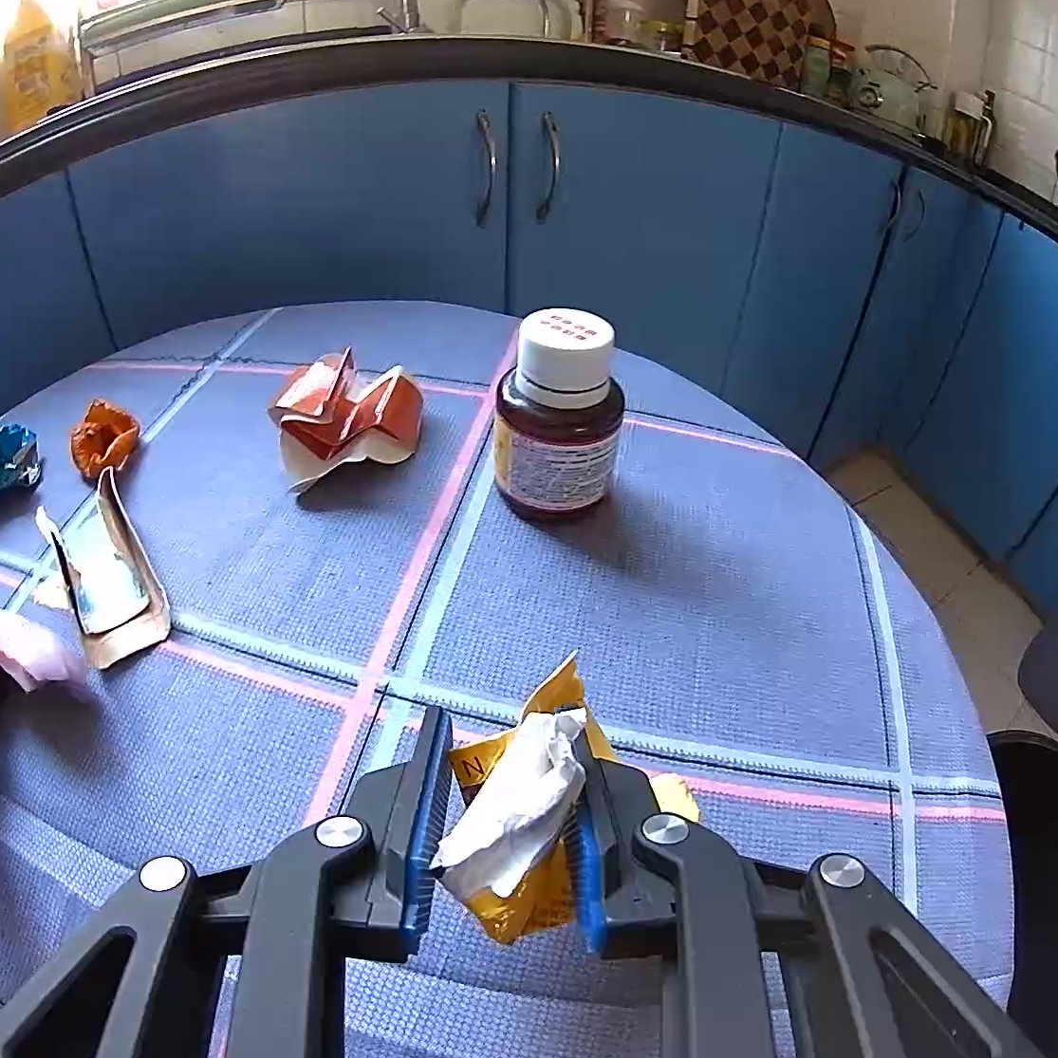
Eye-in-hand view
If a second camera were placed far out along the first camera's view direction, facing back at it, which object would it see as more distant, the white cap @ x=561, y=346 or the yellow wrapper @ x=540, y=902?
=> the yellow wrapper
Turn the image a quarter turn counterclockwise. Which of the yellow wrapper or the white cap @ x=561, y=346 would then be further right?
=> the yellow wrapper
